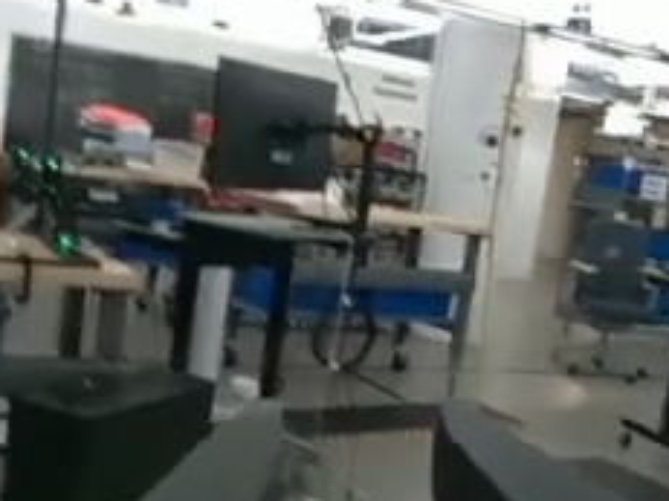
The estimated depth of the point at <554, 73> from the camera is 5628mm.
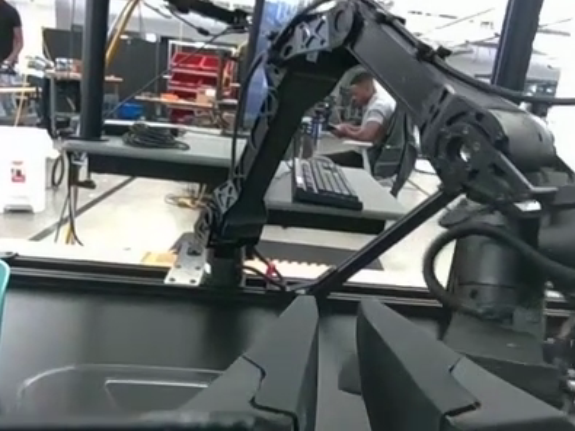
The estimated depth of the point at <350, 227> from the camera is 1055mm.
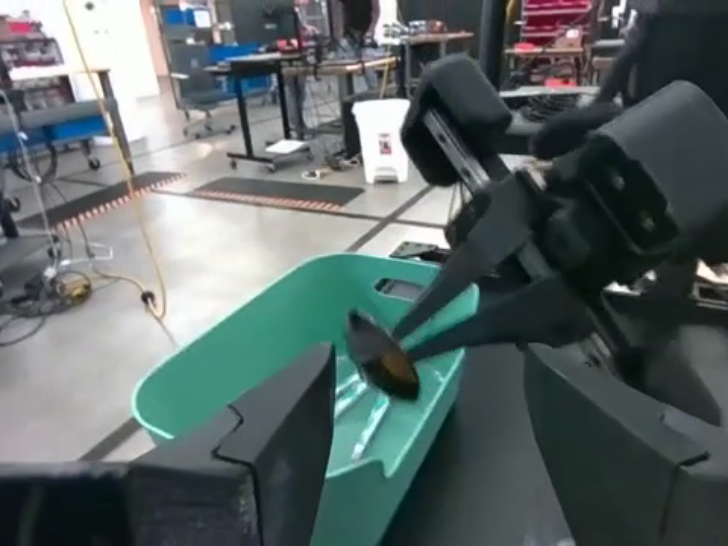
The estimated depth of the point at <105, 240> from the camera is 3236mm.
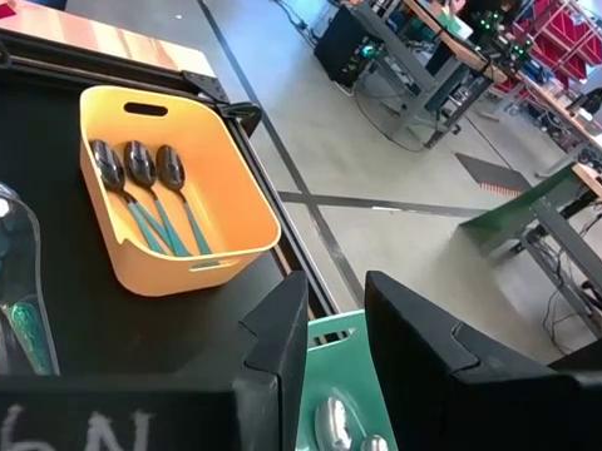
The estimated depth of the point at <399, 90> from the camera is 3507mm.
